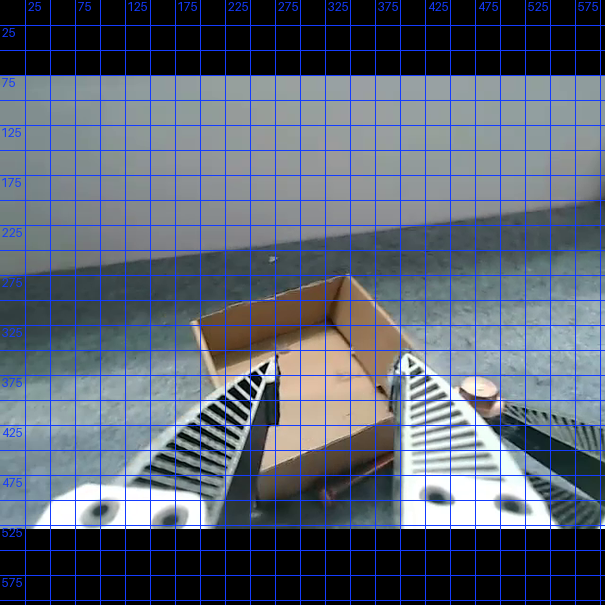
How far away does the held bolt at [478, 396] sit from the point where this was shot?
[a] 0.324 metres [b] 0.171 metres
[b]
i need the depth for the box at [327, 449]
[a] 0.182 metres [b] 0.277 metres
[b]
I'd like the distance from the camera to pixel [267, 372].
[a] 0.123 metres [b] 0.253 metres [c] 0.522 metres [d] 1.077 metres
[a]
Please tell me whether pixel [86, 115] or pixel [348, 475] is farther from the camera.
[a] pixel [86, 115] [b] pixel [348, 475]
[a]
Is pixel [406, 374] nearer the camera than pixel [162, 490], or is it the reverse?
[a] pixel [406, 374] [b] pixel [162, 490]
[b]
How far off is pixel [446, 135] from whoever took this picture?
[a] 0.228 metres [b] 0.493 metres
[b]
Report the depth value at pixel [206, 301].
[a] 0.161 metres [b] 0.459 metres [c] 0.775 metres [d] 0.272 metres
[b]
